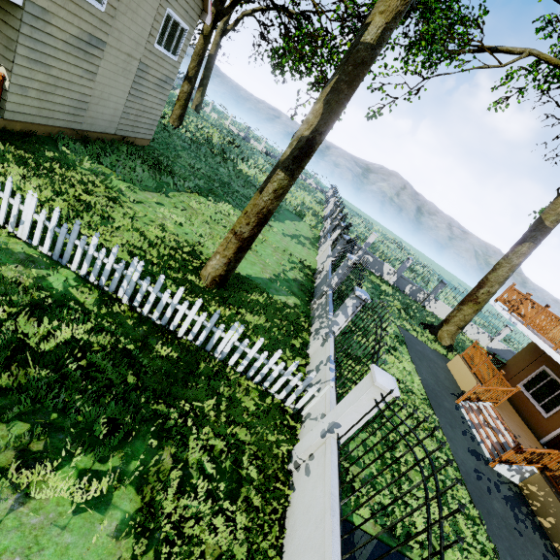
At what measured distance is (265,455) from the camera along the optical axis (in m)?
5.23

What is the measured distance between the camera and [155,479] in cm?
402

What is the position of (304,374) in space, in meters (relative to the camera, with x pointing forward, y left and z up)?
(7.59, -0.59, -2.34)

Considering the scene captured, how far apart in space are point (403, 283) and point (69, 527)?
78.2 ft

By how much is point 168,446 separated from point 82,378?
161cm

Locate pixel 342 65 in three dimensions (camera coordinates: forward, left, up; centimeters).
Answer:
(650, -125, 435)

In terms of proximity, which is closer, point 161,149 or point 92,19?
point 92,19

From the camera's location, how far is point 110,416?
4442 mm

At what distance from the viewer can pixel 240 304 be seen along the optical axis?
8.32 meters

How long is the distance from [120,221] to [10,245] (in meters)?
3.05

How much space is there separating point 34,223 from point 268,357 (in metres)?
5.78

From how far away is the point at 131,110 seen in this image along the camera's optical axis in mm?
13457

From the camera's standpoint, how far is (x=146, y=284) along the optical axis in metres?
5.91

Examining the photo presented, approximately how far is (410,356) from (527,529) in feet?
20.6

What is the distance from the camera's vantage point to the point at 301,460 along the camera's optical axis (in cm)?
527

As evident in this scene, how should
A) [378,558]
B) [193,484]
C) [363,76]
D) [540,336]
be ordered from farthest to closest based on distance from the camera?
1. [540,336]
2. [363,76]
3. [193,484]
4. [378,558]

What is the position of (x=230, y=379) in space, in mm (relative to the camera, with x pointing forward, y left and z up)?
(6121, 995, -2010)

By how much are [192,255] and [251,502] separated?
6.58 metres

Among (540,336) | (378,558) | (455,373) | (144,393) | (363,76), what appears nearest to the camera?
(378,558)

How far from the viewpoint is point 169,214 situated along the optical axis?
10.5 m

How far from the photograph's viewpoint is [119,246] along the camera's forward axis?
7619mm

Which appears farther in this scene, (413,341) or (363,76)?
(413,341)

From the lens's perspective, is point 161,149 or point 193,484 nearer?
point 193,484
